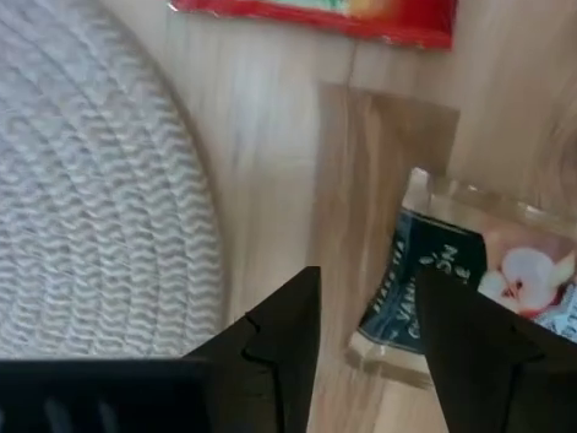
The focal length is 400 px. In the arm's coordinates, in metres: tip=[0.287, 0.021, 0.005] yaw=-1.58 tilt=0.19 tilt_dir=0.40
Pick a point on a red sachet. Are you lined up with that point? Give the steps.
Red sachet: at (321, 10)
Going straight down, the gripper lands at: (370, 270)
Offset right in the image: about -0.013 m
Offset up in the image: about 0.073 m
Image right, in the arm's axes = (cos(yaw), sin(yaw)) = (cos(-1.58), sin(-1.58)) = (-0.009, -1.000)
Image up, in the arm's axes = (-sin(yaw), cos(yaw)) = (1.000, -0.009)
Move = offset right * image right + offset up * image up = -0.013 * (-0.009, -1.000) + 0.073 * (1.000, -0.009) = (0.073, 0.012) m
New position = tip + move = (0.287, 0.021) + (0.073, 0.012) = (0.360, 0.033) m
Distance to move = sqrt(0.073^2 + 0.012^2) = 0.074 m
Lined up (within 0.02 m)? 0.074 >= 0.02, so no
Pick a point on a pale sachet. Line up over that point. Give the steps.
Pale sachet: at (516, 280)
Going straight down, the gripper lands at: (370, 270)
Offset right in the image: about 0.044 m
Offset up in the image: about -0.003 m
Image right, in the arm's axes = (cos(yaw), sin(yaw)) = (cos(-1.58), sin(-1.58)) = (-0.009, -1.000)
Image up, in the arm's axes = (-sin(yaw), cos(yaw)) = (1.000, -0.009)
Move = offset right * image right + offset up * image up = 0.044 * (-0.009, -1.000) + (-0.003) * (1.000, -0.009) = (-0.003, -0.044) m
New position = tip + move = (0.287, 0.021) + (-0.003, -0.044) = (0.284, -0.023) m
Distance to move = sqrt((-0.003)^2 + (-0.044)^2) = 0.044 m
Lined up before moving (within 0.02 m)? 0.044 >= 0.02, so no
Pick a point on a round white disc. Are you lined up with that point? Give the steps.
Round white disc: at (64, 189)
Going straight down, the gripper lands at: (370, 270)
Offset right in the image: about -0.090 m
Offset up in the image: about 0.026 m
Image right, in the arm's axes = (cos(yaw), sin(yaw)) = (cos(-1.58), sin(-1.58)) = (-0.009, -1.000)
Image up, in the arm's axes = (-sin(yaw), cos(yaw)) = (1.000, -0.009)
Move = offset right * image right + offset up * image up = -0.090 * (-0.009, -1.000) + 0.026 * (1.000, -0.009) = (0.027, 0.090) m
New position = tip + move = (0.287, 0.021) + (0.027, 0.090) = (0.314, 0.111) m
Distance to move = sqrt(0.027^2 + 0.090^2) = 0.094 m
Lined up (within 0.02 m)? 0.094 >= 0.02, so no
